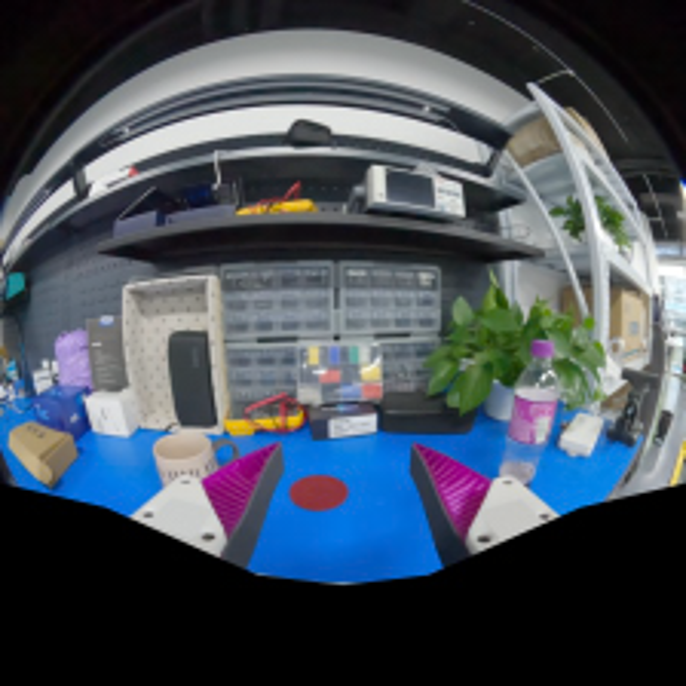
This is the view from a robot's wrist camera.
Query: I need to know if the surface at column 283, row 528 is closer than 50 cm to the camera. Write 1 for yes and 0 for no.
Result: 1
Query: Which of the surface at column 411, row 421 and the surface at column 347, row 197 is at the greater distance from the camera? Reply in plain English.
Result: That would be the surface at column 347, row 197.
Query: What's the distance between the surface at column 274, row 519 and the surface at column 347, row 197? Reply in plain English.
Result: Estimated: 85.1 cm.
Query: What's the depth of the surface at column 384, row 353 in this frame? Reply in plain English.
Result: 67.2 cm or so.
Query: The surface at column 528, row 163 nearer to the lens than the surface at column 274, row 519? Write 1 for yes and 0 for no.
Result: 0
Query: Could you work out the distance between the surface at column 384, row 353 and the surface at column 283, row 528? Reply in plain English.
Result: 48.3 cm or so.
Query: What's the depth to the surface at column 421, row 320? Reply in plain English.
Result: Approximately 67.9 cm.
